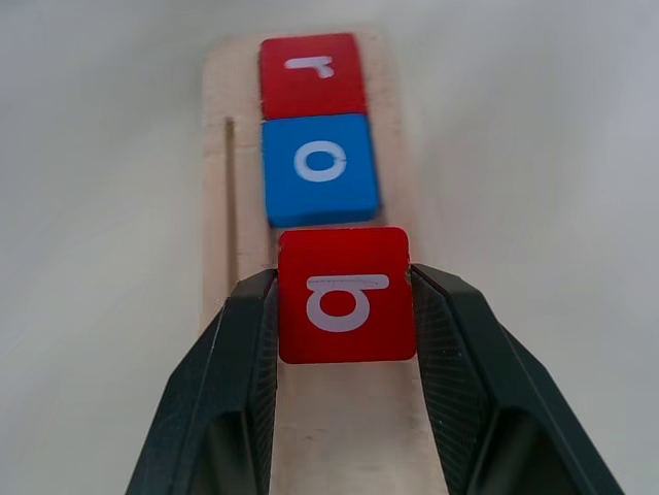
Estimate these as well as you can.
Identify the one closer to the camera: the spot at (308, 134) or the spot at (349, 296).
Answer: The spot at (349, 296).
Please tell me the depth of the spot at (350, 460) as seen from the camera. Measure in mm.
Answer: ~94 mm.
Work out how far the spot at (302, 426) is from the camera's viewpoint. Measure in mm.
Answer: ~96 mm.
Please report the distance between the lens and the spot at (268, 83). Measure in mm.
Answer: ~127 mm.
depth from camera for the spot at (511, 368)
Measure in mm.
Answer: ~62 mm.
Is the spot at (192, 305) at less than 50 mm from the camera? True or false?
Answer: False.
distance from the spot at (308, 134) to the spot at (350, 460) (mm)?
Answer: ~87 mm.
